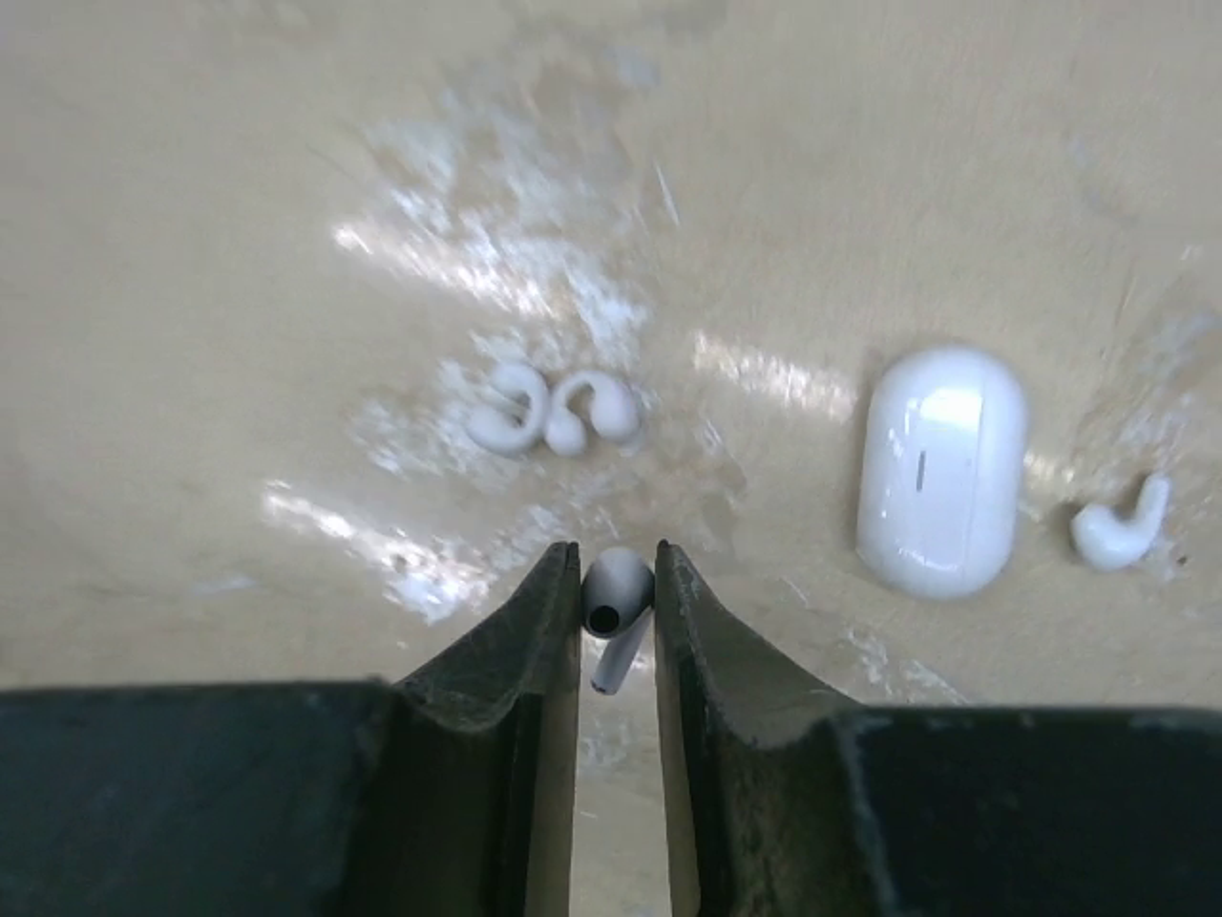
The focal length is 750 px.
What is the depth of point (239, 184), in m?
0.237
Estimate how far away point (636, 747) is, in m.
0.225
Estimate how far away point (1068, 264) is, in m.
0.208
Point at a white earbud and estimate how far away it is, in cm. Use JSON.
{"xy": [1110, 543], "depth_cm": 19.6}
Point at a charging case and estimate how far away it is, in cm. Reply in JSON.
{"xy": [948, 409], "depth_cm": 18.9}
